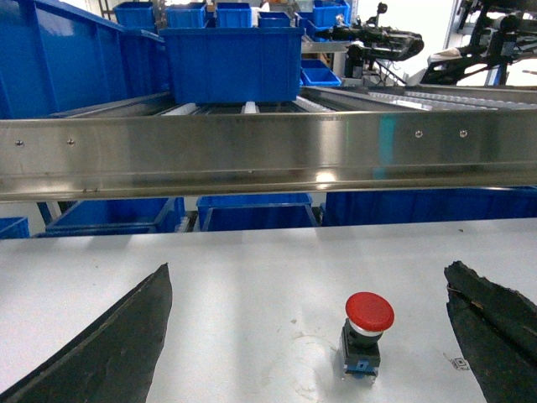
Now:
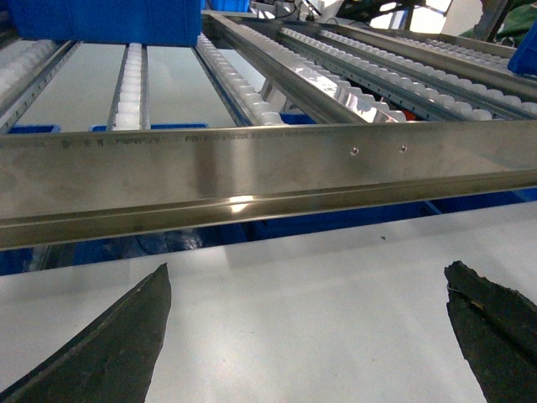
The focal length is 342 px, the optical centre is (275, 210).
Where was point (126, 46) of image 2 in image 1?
[244, 105]
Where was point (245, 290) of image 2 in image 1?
[331, 255]
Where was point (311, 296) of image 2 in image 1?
[389, 263]
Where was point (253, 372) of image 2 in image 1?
[336, 304]
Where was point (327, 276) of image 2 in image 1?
[404, 252]
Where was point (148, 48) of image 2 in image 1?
[261, 108]
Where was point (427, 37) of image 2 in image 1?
[516, 88]
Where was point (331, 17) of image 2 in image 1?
[415, 84]
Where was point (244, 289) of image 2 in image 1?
[330, 254]
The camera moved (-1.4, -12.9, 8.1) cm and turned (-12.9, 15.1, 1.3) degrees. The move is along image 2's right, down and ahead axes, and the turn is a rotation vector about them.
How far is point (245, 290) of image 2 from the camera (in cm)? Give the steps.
Match in image 1: (331, 255)
Lens distortion: small
With the camera's turn undone = (331, 255) rotated by (12.9, -15.1, -1.3) degrees = (240, 177)
Shift in y = 177 - 290 = -113 px
Pixels from centre = 177 - 210 = -33 px
Depth = (focal length × move down - pixels from centre × move ahead) / shift = (342 × (-12.9) - (-33) × 8.1) / (-113) = (-4411.8 - (-267.3)) / (-113) = -4144.5 / (-113) = 36.7 cm
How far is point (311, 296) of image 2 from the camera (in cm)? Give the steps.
Match in image 1: (389, 263)
Lens distortion: small
With the camera's turn undone = (389, 263) rotated by (12.9, -15.1, -1.3) degrees = (294, 183)
Shift in y = 183 - 296 = -113 px
Pixels from centre = 183 - 210 = -27 px
Depth = (focal length × move down - pixels from centre × move ahead) / shift = (342 × (-12.9) - (-27) × 8.1) / (-113) = (-4411.8 - (-218.7)) / (-113) = -4193.1 / (-113) = 37.1 cm
